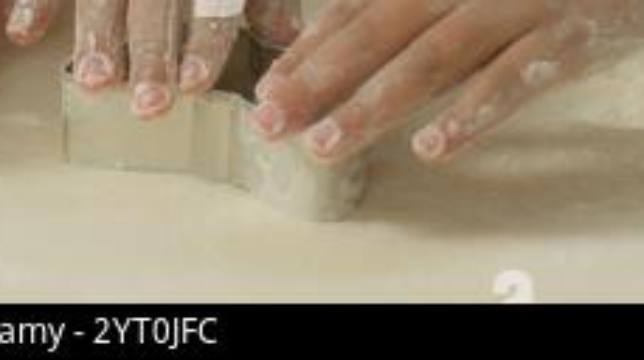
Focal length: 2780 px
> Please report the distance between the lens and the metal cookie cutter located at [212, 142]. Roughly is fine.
67 cm
